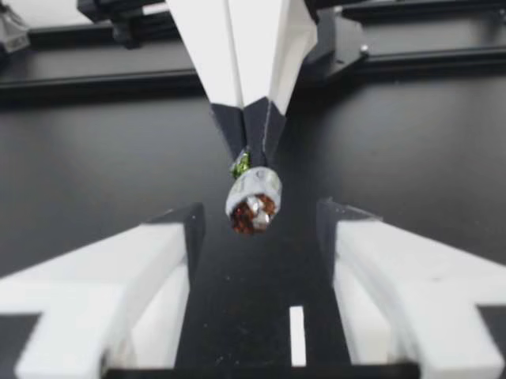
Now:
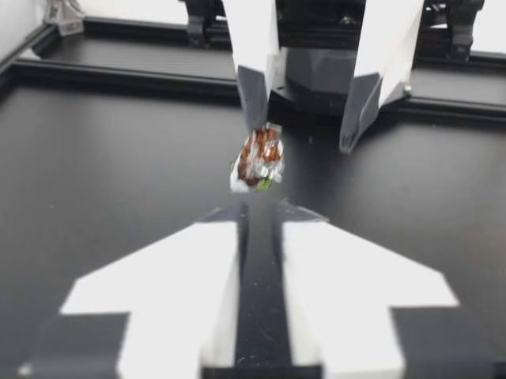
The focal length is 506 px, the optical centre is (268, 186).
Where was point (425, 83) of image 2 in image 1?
[383, 38]
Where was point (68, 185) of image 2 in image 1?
[29, 207]
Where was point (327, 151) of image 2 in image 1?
[290, 127]
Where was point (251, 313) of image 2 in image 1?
[227, 308]
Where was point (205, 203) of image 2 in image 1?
[170, 202]
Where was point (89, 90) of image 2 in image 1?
[42, 105]
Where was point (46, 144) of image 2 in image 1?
[3, 168]
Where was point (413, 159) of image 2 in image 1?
[379, 121]
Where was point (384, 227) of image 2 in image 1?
[355, 196]
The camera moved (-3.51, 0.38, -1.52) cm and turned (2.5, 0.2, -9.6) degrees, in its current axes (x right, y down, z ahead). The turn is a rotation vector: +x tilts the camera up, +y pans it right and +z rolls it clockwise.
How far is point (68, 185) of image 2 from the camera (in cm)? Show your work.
Same point in image 1: (29, 207)
Lens distortion: small
Without the rotation = (29, 207) rotated by (-2.5, -0.2, 9.6) degrees = (25, 189)
Disparity in x = 25 - 68 = -43 px
Pixels from centre = 25 - 268 = -243 px
Depth = (focal length * move right - pixels from centre * move ahead) / disparity = (506 * (-3.51) - (-243) * (-1.52)) / (-43) = (-1776.06 - 369.36) / (-43) = -2145.42 / (-43) = 49.9 cm
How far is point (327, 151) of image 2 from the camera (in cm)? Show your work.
Same point in image 1: (290, 127)
Lens distortion: small
Without the rotation = (290, 127) rotated by (-2.5, -0.2, 9.6) degrees = (296, 154)
Disparity in x = 296 - 327 = -31 px
Pixels from centre = 296 - 268 = 28 px
Depth = (focal length * move right - pixels from centre * move ahead) / disparity = (506 * (-3.51) - 28 * (-1.52)) / (-31) = (-1776.06 - (-42.56)) / (-31) = -1733.5 / (-31) = 55.9 cm
